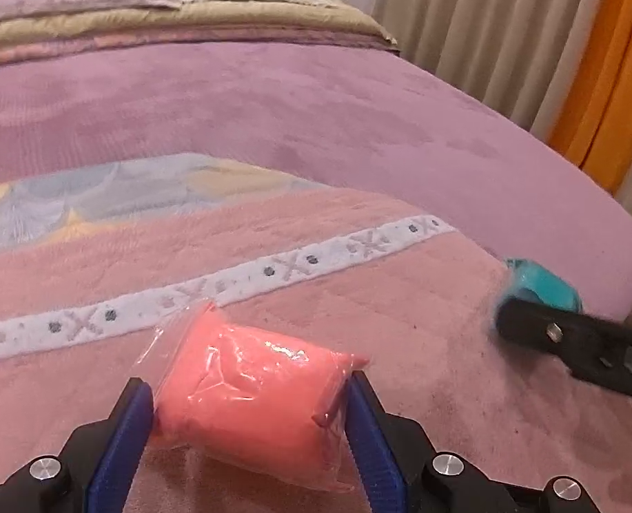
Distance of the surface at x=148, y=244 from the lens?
18.0 cm

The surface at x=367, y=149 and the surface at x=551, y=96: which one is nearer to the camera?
the surface at x=367, y=149

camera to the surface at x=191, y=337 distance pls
12.8 cm

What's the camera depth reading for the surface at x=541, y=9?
149.3 cm

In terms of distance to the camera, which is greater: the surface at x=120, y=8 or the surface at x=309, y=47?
the surface at x=309, y=47

